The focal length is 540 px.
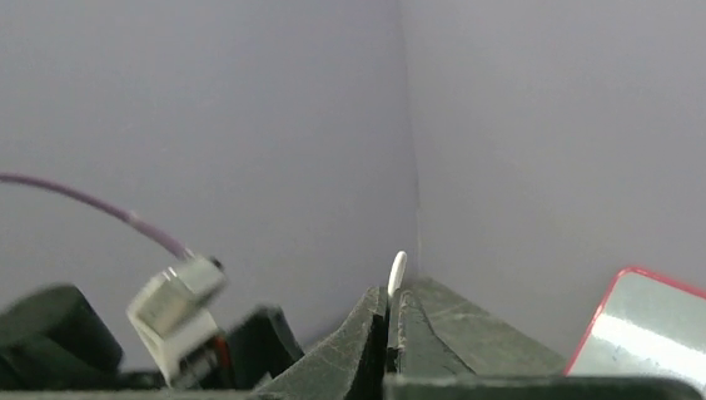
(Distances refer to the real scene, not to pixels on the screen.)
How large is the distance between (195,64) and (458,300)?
2.012 ft

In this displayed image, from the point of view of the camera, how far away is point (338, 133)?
89.5 cm

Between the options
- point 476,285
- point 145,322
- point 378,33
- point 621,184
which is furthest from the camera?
point 476,285

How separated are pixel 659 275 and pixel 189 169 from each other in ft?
2.101

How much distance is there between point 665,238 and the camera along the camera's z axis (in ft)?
2.109

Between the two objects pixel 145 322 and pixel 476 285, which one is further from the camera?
pixel 476 285

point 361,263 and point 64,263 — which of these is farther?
point 361,263

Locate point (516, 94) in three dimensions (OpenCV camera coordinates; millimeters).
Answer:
(235, -151, 768)

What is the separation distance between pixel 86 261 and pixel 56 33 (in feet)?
0.891

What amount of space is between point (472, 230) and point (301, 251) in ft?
0.983

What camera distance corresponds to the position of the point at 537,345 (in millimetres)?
886

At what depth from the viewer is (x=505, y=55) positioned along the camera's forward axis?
0.760m

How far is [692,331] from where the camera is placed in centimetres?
61.1

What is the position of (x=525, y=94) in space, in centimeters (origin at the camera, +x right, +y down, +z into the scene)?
(24.4, -14.8, 75.4)

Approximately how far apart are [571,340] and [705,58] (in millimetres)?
473

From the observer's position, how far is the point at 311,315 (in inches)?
38.43

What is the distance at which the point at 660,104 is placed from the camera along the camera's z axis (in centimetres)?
59.7

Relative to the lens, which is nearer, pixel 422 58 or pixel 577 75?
pixel 577 75

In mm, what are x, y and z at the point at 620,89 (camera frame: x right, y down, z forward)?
(324, -134, 633)

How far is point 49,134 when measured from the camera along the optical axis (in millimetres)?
656

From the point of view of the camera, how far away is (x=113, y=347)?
0.375m

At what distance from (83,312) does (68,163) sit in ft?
1.217

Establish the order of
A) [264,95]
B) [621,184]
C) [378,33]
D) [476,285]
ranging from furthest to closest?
[476,285]
[378,33]
[264,95]
[621,184]
